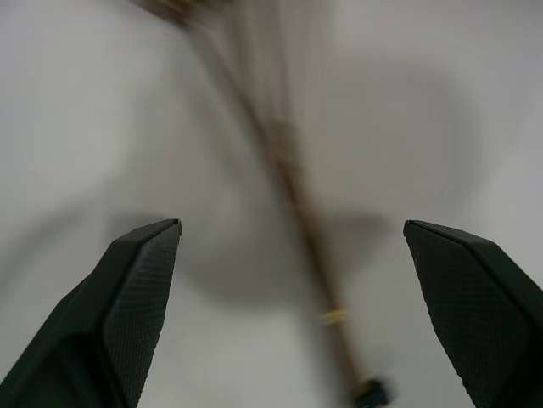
Where along the depth axis is point column 341, row 208, counting from the camera? Report lengths in centimetres. Round it.
approximately 11 centimetres
What's the distance to point column 153, row 282 from the camera position? Report lengths in centimetres. Round it.
approximately 8 centimetres
Depth to point column 78, row 218, please. Report lengths in centimetres. Round it.
approximately 12 centimetres
Point column 291, row 365 — depth? Report lengths in centimetres. Round it.
approximately 12 centimetres
Depth of point column 204, row 105 from the viewer? Report lengths in centimetres. Round it.
approximately 11 centimetres
Compute the norm of the vector from point column 86, row 295 to point column 341, row 208. Report lengths in centimetres. Round it.
approximately 8 centimetres
